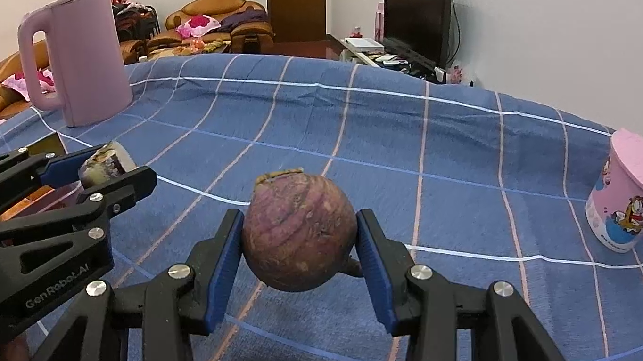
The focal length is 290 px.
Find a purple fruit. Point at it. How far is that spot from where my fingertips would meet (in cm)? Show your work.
Where the fingertips would meet: pixel (299, 220), depth ≈ 12.9 cm
Purple fruit: pixel (300, 221), depth ≈ 9.6 cm
Ahead = object depth - fingertip depth = 9.6 - 12.9 = -3.3 cm
Right of the fingertips ≈ 0.0 cm
Down from the fingertips ≈ -0.9 cm
Straight-line distance = √(ahead² + right² + down²) = √((-3.3)² + 0.0² + (-0.9)²) = 3.4 cm
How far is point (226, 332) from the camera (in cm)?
13.6
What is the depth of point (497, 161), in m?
0.247
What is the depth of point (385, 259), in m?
0.082
